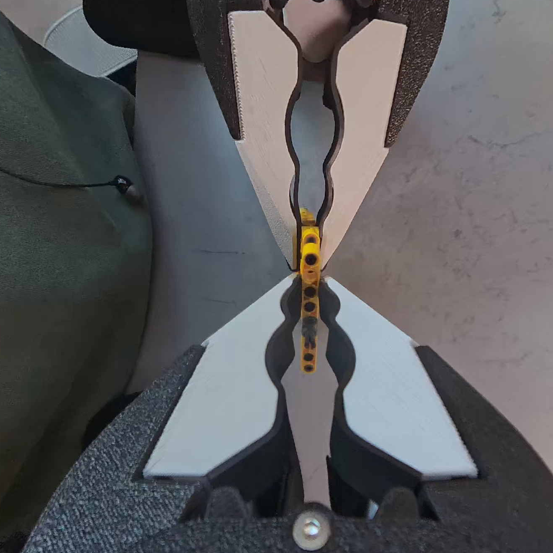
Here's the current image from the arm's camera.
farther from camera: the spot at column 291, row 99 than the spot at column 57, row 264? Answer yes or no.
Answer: no
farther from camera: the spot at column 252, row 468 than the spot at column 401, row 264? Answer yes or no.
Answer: no
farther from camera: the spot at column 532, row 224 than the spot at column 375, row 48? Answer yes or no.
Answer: yes
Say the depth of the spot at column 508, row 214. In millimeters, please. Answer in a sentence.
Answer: It's about 184 mm away.
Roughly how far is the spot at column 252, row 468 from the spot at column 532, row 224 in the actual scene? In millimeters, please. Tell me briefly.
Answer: roughly 199 mm
